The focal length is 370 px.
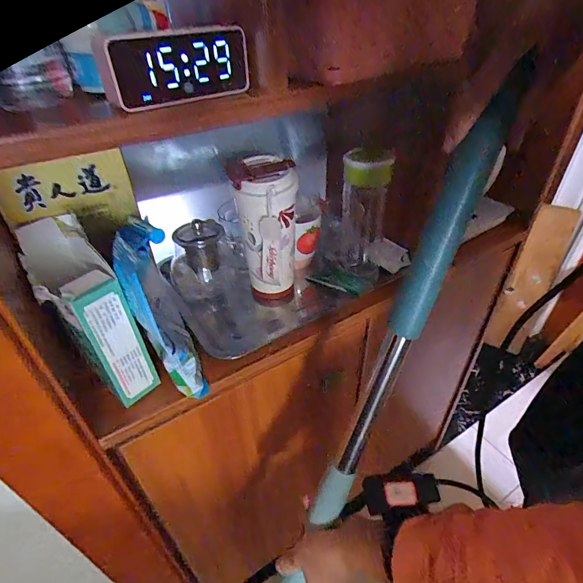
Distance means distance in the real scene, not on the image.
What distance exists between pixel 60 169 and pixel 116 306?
0.164 m

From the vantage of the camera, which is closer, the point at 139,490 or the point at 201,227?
the point at 139,490

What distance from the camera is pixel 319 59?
0.332 metres

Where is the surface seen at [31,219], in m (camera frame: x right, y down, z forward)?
(-0.284, -0.079, 0.410)

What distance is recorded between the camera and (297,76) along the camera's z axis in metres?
0.334

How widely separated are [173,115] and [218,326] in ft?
0.965

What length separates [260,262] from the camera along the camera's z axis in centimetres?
53.1

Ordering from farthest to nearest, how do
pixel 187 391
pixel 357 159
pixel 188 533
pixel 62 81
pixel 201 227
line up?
pixel 188 533 > pixel 201 227 > pixel 357 159 > pixel 187 391 > pixel 62 81

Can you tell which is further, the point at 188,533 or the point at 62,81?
the point at 188,533

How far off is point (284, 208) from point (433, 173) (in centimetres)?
23.0

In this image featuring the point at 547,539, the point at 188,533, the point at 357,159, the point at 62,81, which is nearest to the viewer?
the point at 547,539

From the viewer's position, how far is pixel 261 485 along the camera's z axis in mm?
679

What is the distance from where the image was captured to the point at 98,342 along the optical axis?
371 millimetres

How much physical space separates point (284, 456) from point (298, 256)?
359 mm

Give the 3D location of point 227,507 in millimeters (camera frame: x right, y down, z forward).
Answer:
(-115, 388, 672)

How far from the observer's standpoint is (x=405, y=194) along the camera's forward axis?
550 millimetres

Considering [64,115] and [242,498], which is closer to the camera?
[64,115]

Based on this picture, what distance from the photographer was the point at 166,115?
33.6cm

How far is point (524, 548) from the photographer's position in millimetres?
287

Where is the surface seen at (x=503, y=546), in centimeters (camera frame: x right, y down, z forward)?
(16.8, 20.2, 29.7)

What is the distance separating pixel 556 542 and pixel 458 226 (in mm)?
246

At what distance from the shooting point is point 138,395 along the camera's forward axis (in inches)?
17.32

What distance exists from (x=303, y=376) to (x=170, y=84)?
444mm
